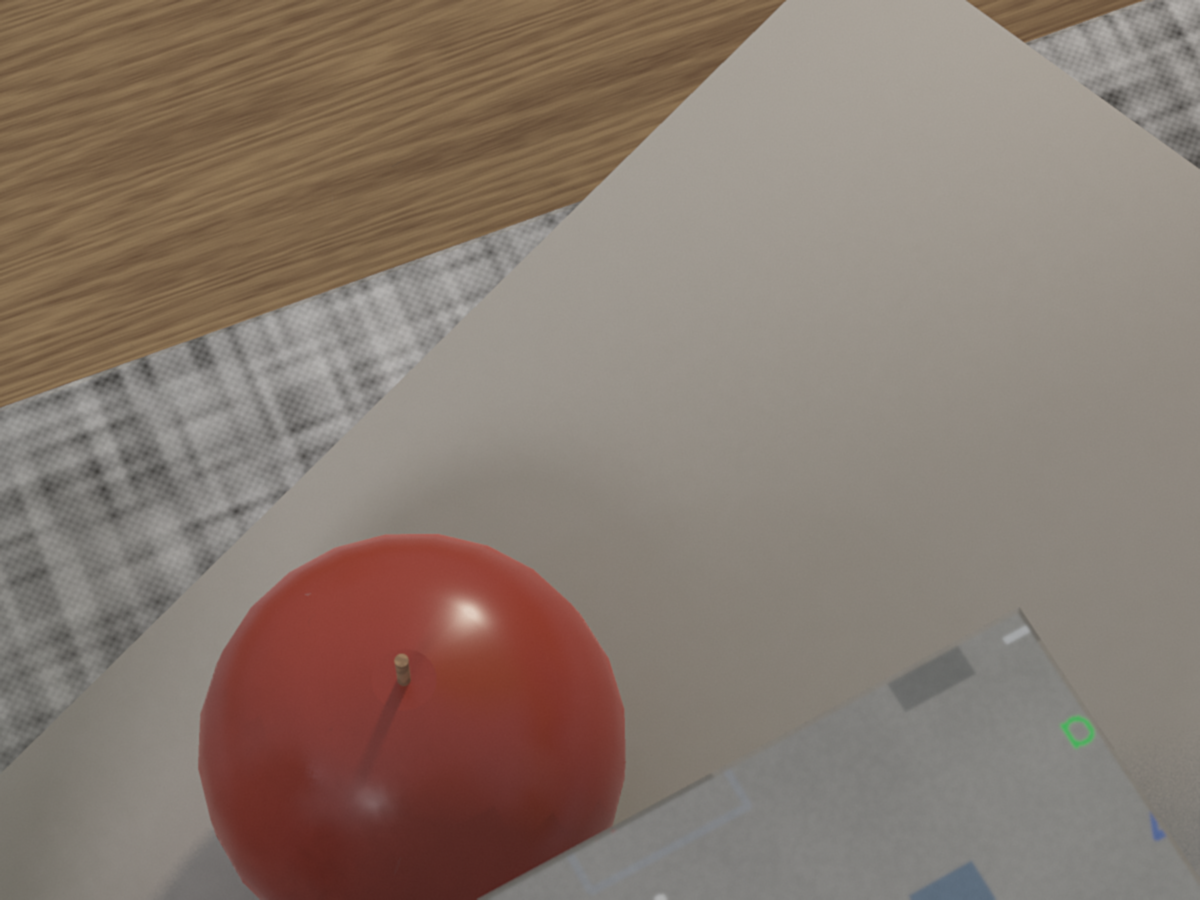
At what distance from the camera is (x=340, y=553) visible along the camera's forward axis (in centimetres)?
56.6

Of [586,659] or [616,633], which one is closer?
[586,659]

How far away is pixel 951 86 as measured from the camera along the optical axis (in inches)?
26.97

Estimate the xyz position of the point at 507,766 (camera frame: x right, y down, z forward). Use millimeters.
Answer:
(-17, 58, 540)

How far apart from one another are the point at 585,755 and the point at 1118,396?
0.559 feet

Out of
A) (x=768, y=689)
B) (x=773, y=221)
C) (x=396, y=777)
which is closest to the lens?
(x=396, y=777)

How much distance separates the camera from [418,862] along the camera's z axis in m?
0.538

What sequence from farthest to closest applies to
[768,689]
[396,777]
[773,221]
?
[773,221], [768,689], [396,777]

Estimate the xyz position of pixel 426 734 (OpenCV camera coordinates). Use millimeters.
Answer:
(-32, 52, 537)

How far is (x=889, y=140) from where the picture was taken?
679mm

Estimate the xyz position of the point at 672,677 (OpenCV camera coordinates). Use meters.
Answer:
(0.015, 0.049, 0.623)

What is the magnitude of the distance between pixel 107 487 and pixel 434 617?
12.3 cm

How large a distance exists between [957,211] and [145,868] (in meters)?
0.236

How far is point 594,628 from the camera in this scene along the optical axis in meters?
0.628

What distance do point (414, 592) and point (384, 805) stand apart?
4.1cm

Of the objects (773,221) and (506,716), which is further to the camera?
(773,221)

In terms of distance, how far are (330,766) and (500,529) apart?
111 mm

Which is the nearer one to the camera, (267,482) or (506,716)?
(506,716)

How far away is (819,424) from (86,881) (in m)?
0.187

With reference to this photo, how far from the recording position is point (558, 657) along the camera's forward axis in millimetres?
553

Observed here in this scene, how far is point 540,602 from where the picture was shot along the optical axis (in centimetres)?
56.0

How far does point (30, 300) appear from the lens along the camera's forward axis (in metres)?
1.459

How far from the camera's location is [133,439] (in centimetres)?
64.5
